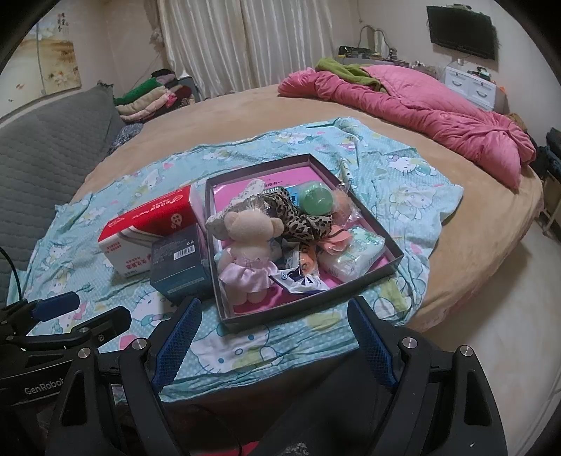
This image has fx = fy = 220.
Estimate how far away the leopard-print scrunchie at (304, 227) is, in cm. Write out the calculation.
Physical size: about 8.2 cm
Edges: (263, 199), (327, 235)
Size in the image = sqrt((327 - 263)^2 + (235 - 199)^2) = 73 px
Distance = focal length * physical size / size in the image = 220 * 8.2 / 73 = 24.7 cm
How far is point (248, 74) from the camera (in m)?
2.181
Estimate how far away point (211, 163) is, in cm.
54.7
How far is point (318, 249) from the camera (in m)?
0.262
